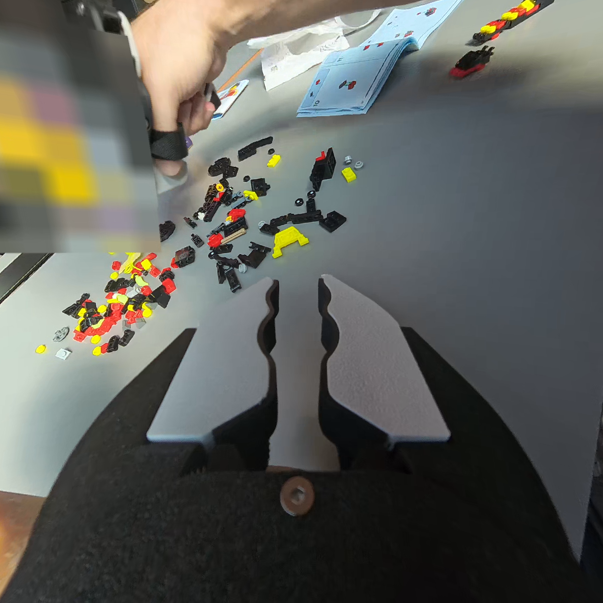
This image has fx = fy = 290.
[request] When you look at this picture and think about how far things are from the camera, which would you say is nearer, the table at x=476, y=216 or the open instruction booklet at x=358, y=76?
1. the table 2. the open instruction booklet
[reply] 1
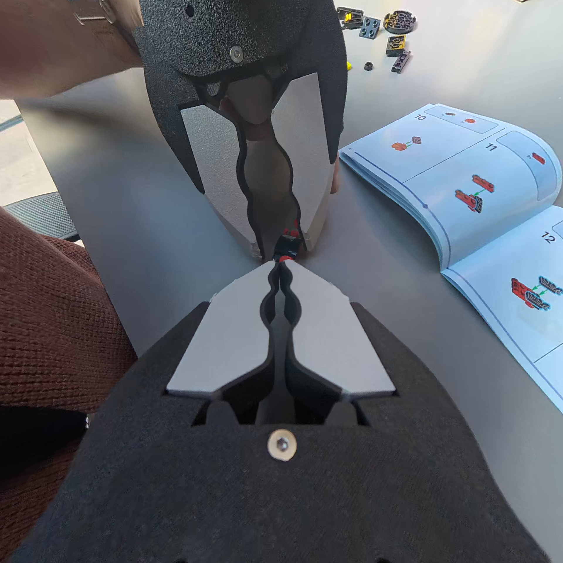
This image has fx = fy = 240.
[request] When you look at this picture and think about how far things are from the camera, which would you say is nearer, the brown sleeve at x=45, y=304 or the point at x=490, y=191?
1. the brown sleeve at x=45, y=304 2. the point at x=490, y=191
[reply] 1
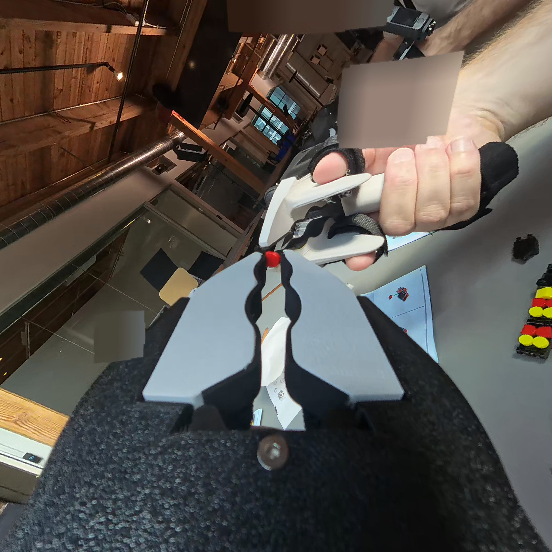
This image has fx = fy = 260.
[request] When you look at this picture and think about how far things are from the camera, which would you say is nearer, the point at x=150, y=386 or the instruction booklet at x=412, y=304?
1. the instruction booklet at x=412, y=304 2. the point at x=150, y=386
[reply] 2
